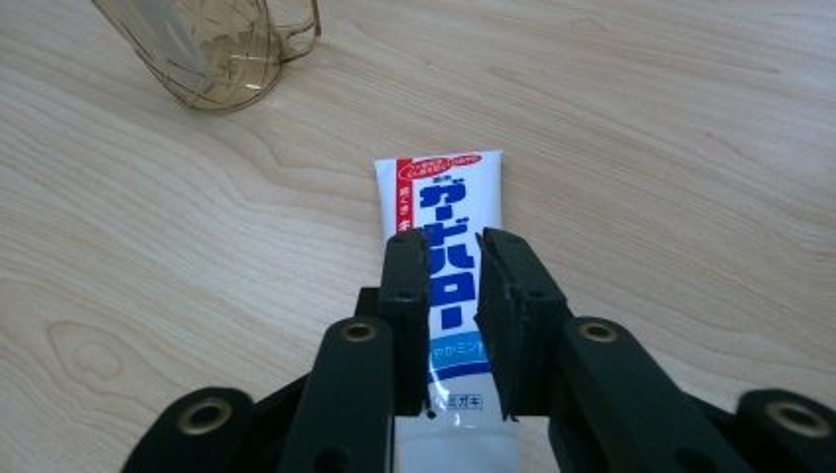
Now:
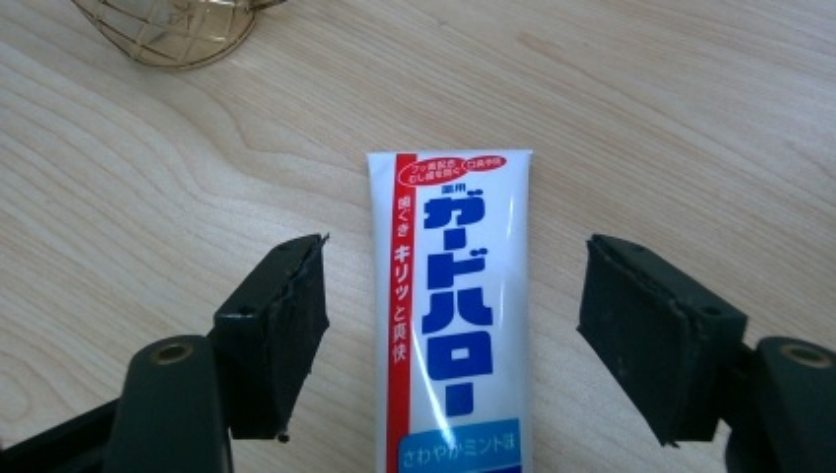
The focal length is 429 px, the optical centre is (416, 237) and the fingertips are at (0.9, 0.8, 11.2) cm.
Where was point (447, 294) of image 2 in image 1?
[440, 250]
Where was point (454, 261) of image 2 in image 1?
[444, 227]
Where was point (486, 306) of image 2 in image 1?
[468, 255]
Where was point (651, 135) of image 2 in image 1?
[598, 134]
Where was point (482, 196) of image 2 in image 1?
[463, 182]
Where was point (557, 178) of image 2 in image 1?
[525, 171]
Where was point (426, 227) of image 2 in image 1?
[422, 206]
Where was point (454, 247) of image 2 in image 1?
[443, 218]
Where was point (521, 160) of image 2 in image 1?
[494, 156]
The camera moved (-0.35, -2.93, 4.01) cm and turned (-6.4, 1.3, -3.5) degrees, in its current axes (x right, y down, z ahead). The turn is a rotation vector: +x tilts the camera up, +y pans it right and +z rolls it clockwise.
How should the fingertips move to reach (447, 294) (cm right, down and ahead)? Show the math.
Match in image 1: (440, 250)
Lens distortion: small
Corrected for the turn = (440, 250) rotated by (6.4, -1.3, 3.5) degrees = (431, 203)
Shift in y = 203 − 294 = -91 px
Pixels from centre = 203 − 237 = -34 px
Depth = (focal length × move down − pixels from centre × move ahead) ÷ shift = (429 × (-2.93) − (-34) × 4.01) ÷ (-91) = (-1256.97 − (-136.34)) ÷ (-91) = -1120.63 ÷ (-91) = 12.3 cm
Right of the camera = (x − centre x) × depth ÷ focal length = (447 − 416) × 12.3 ÷ 429 = 0.9 cm
Down from the camera = (y − centre y) × depth ÷ focal length = (294 − 237) × 12.3 ÷ 429 = 1.6 cm
From the fingertips = (right, down, depth) − fingertips = (0.9, 1.6, 12.3) − (0.9, 0.8, 11.2) = (0.0, 0.8, 1.1) cm
Between the fingers? maybe
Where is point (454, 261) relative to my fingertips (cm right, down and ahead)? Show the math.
Match in image 1: (444, 227)
Lens distortion: small
Corrected for the turn = (444, 227) rotated by (6.4, -1.3, 3.5) degrees = (436, 180)
Shift in y = 180 − 261 = -81 px
Pixels from centre = 180 − 237 = -57 px
Depth = (focal length × move down − pixels from centre × move ahead) ÷ shift = (429 × (-2.93) − (-57) × 4.01) ÷ (-81) = (-1256.97 − (-228.57)) ÷ (-81) = -1028.4 ÷ (-81) = 12.7 cm
Right of the camera = (x − centre x) × depth ÷ focal length = (454 − 416) × 12.7 ÷ 429 = 1.1 cm
Down from the camera = (y − centre y) × depth ÷ focal length = (261 − 237) × 12.7 ÷ 429 = 0.7 cm
From the fingertips = (right, down, depth) − fingertips = (1.1, 0.7, 12.7) − (0.9, 0.8, 11.2) = (0.2, -0.1, 1.5) cm
Between the fingers? maybe
